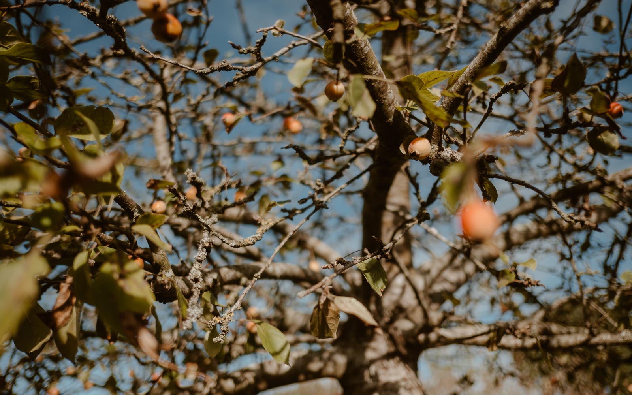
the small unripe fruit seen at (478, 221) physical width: 3.3cm
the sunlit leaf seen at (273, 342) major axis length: 6.0cm
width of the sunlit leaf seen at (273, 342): 2.6cm
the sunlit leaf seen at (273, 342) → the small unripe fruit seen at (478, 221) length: 24.9cm
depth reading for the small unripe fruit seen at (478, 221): 26.8cm
